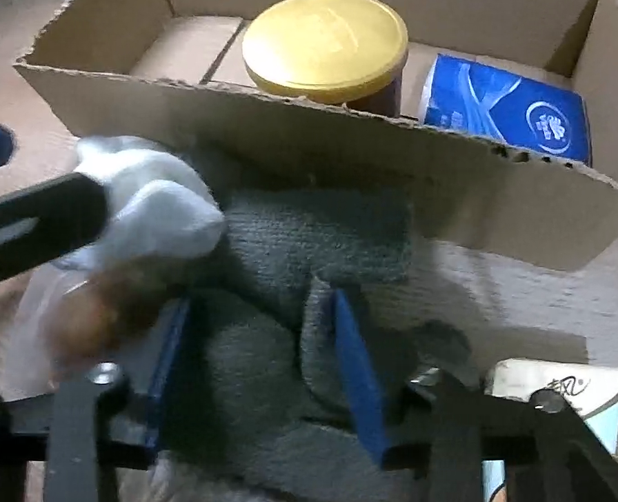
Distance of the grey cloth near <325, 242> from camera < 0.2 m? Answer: Yes.
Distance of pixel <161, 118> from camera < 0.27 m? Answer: Yes.
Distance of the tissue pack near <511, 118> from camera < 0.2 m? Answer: Yes.
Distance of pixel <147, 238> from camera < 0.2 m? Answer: Yes.
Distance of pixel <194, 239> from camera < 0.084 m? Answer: No.
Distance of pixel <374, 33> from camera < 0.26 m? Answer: Yes.
